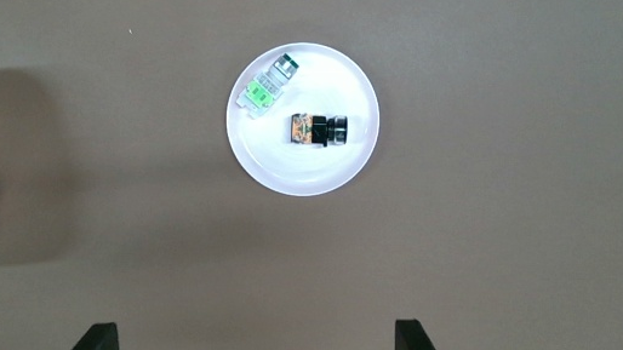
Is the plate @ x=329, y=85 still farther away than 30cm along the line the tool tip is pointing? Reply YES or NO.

YES.

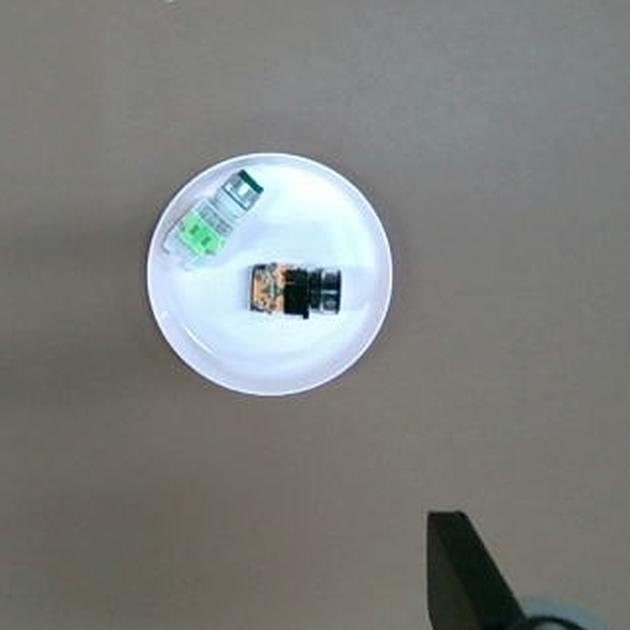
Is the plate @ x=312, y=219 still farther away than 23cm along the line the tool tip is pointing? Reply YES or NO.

YES.

